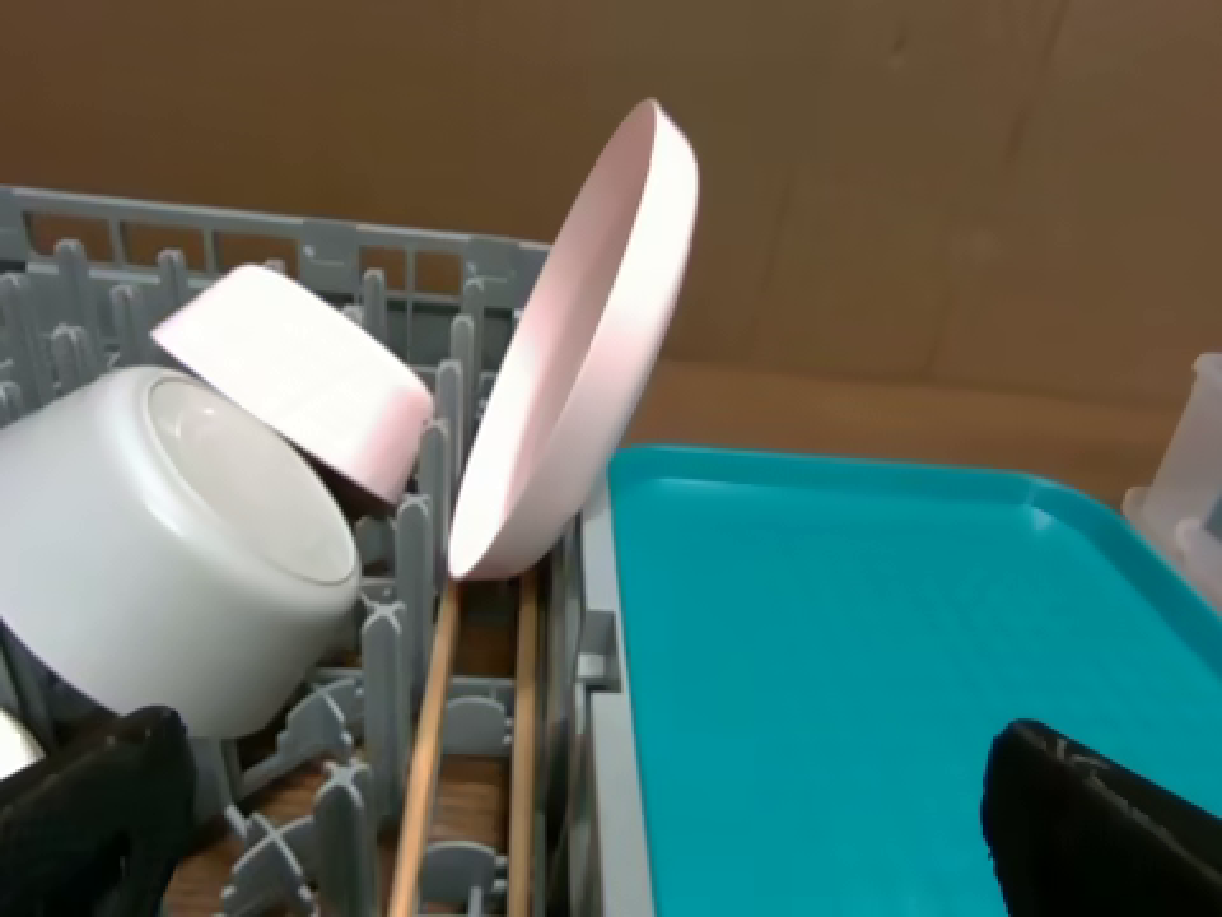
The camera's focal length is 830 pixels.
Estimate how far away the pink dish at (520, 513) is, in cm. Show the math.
Physical span ≈ 15.1 cm
Edge pixels: (488, 580), (674, 128)
Span in the image = sqrt((674 - 488)^2 + (580 - 128)^2) = 489 px
Depth = focal length * physical span / span in the image = 830 * 15.1 / 489 = 25.6 cm
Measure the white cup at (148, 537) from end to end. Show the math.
Physical span ≈ 10.2 cm
Edge pixels: (16, 423), (304, 673)
Span in the image = sqrt((304 - 16)^2 + (673 - 423)^2) = 381 px
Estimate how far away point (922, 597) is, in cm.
39.8
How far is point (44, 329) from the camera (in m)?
0.425
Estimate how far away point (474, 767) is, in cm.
28.6
